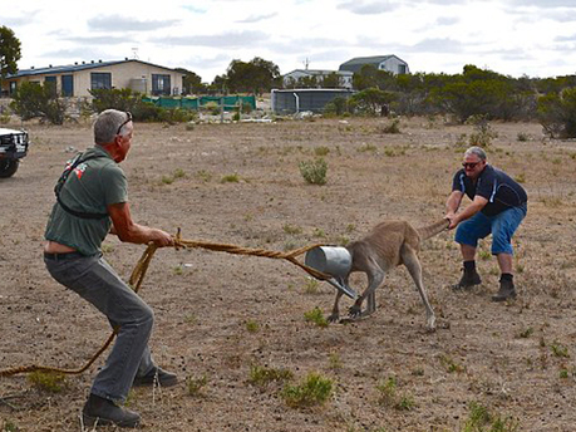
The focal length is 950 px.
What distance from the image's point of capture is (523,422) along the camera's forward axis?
5903 millimetres

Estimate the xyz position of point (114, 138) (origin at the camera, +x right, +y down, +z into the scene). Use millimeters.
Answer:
(-1012, -451, 5546)

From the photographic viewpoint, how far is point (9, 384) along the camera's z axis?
650 centimetres

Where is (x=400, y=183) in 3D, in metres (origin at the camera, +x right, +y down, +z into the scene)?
(2.22, -0.63, 18.74)

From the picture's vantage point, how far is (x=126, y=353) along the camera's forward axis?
218 inches

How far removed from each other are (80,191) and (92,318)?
326cm

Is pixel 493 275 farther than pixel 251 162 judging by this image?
No

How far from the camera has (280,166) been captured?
22624 mm

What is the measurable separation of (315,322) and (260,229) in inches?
217

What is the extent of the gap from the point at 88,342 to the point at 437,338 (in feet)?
9.34

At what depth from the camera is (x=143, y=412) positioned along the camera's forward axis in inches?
234

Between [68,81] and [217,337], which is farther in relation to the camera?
[68,81]

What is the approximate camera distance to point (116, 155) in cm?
560

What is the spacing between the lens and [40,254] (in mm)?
11529

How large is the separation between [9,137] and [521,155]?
43.2 feet

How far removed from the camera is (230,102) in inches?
2750

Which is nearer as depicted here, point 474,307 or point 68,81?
point 474,307

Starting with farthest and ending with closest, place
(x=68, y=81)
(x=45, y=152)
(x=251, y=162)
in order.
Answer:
(x=68, y=81), (x=45, y=152), (x=251, y=162)

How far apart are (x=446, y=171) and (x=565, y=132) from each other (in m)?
13.8

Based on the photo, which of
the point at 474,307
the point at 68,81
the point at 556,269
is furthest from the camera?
the point at 68,81

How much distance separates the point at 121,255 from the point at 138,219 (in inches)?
119

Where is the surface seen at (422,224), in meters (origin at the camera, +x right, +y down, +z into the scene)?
(1.96, 0.12, 13.89)

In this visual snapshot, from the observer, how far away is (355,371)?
6.89m
